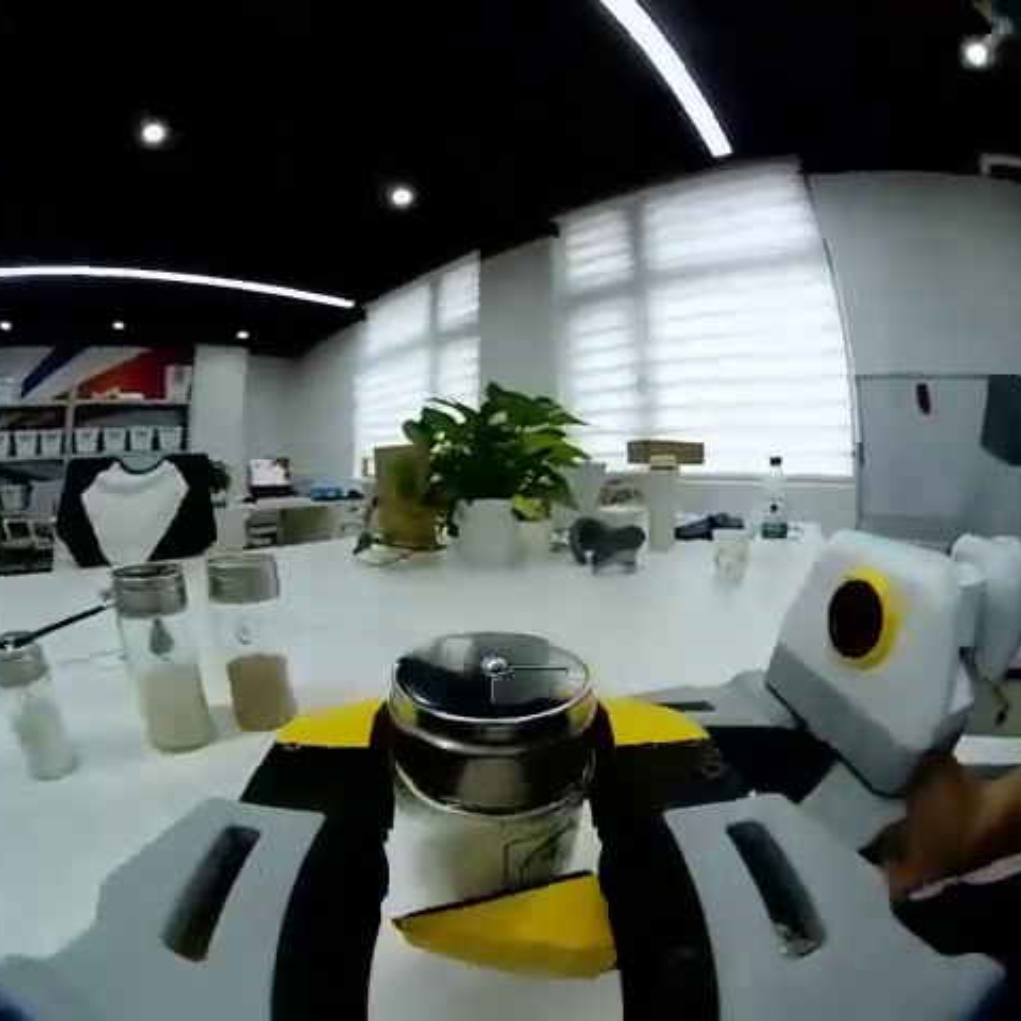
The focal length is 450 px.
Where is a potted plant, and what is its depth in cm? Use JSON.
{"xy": [503, 452], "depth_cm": 84.4}
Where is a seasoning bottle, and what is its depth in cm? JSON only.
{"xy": [241, 583], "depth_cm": 25.8}
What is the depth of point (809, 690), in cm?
10.8
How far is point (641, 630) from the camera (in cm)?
48.5
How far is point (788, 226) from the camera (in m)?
1.63
